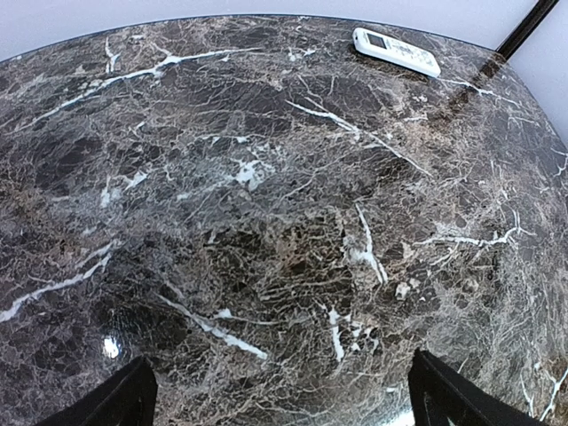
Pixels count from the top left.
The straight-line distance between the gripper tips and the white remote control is 15.3 in.
